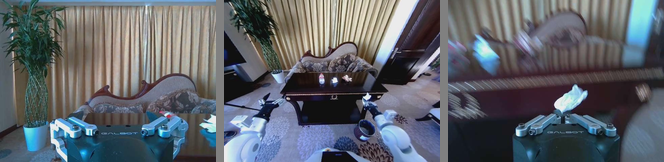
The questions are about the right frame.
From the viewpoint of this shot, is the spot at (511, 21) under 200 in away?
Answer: Yes.
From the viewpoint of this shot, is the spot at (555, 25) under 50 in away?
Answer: No.
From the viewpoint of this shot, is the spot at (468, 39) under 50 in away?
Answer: No.
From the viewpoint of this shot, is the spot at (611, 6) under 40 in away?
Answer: No.
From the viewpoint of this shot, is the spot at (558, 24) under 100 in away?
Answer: Yes.
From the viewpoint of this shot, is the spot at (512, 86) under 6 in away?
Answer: No.
